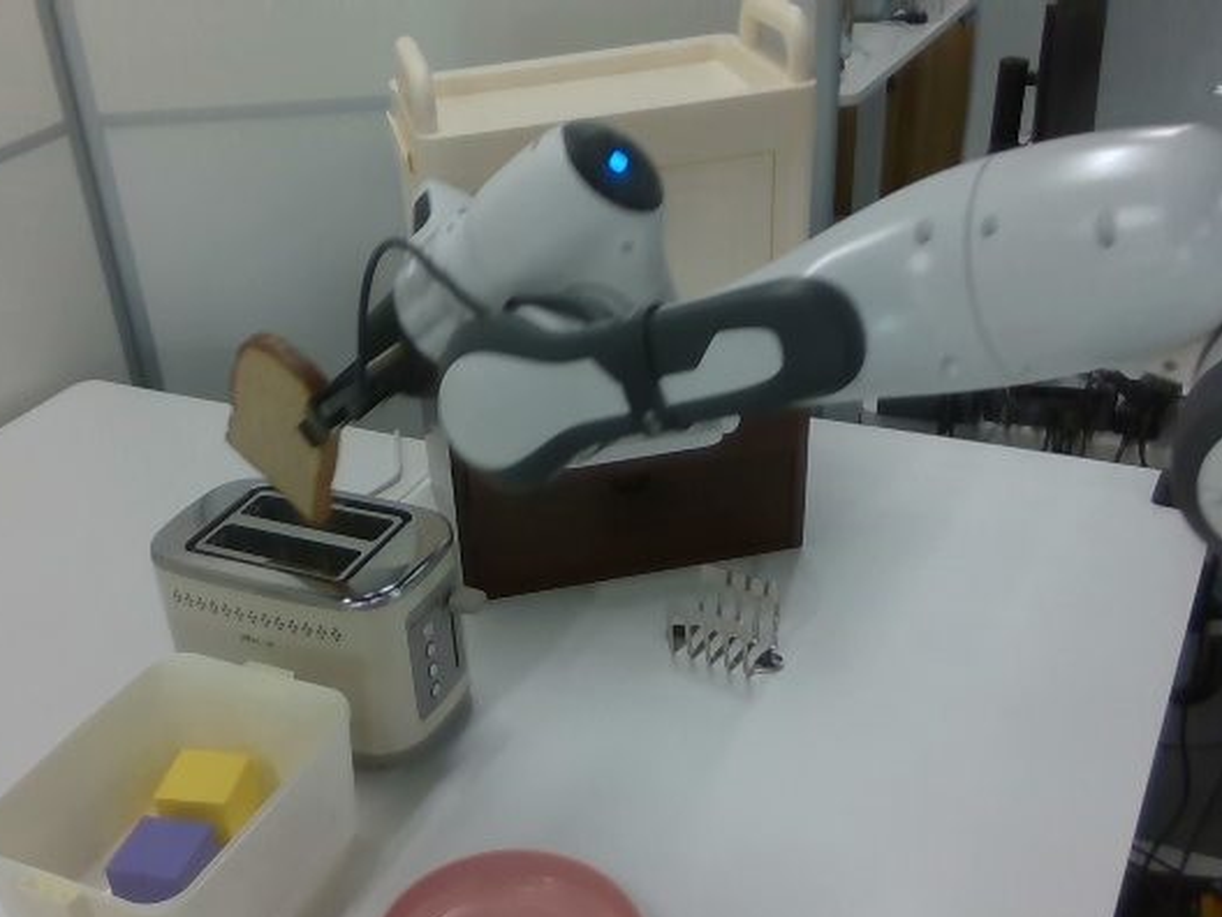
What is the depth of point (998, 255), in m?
0.636
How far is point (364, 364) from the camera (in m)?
0.966
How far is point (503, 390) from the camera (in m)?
0.768
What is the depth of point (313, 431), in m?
1.055
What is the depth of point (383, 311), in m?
0.948
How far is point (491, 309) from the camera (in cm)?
87.7
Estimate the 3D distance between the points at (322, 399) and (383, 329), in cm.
6.8
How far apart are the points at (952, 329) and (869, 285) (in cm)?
4.4
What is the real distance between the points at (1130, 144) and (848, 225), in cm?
13.0
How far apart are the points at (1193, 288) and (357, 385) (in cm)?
54.2
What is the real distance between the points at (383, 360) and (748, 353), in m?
0.329
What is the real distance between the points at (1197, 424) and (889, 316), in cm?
14.7
